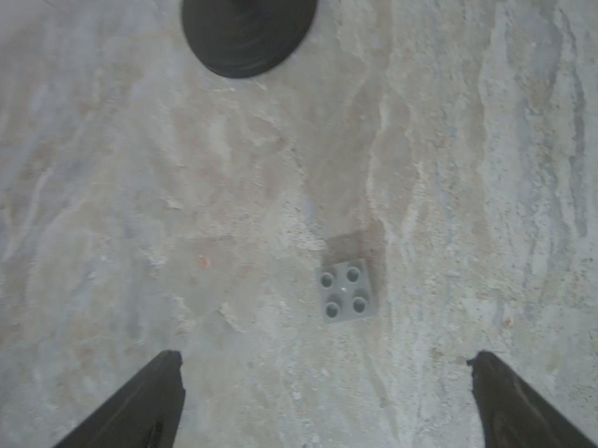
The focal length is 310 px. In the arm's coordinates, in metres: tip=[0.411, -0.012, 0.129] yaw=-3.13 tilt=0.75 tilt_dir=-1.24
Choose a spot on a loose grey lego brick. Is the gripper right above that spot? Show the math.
Loose grey lego brick: pixel (346, 296)
Going straight down, the gripper lands at: (373, 315)
Offset right in the image ≈ -0.014 m
Offset up in the image ≈ 0.012 m
Image right, in the arm's axes = (cos(yaw), sin(yaw)) = (cos(-3.13), sin(-3.13)) = (-1.000, -0.012)
Image up, in the arm's axes = (-sin(yaw), cos(yaw)) = (0.012, -1.000)
Move = offset right · image right + offset up · image up = -0.014 · (-1.000, -0.012) + 0.012 · (0.012, -1.000) = (0.014, -0.012) m
Goal = tip + move = (0.411, -0.012) + (0.014, -0.012) = (0.425, -0.024) m
Distance to move = √(0.014² + (-0.012)²) = 0.018 m
Lined up (within 0.02 m)? 0.018 < 0.02, so yes
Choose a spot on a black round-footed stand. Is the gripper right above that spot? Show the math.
Black round-footed stand: pixel (249, 3)
Going straight down, the gripper lands at: (373, 315)
Offset right in the image ≈ -0.089 m
Offset up in the image ≈ 0.218 m
Image right, in the arm's axes = (cos(yaw), sin(yaw)) = (cos(-3.13), sin(-3.13)) = (-1.000, -0.012)
Image up, in the arm's axes = (-sin(yaw), cos(yaw)) = (0.012, -1.000)
Move = offset right · image right + offset up · image up = -0.089 · (-1.000, -0.012) + 0.218 · (0.012, -1.000) = (0.092, -0.217) m
Goal = tip + move = (0.411, -0.012) + (0.092, -0.217) = (0.503, -0.229) m
Distance to move = √(0.092² + (-0.217)²) = 0.236 m
Lined up (within 0.02 m)? 0.236 ≥ 0.02, so no
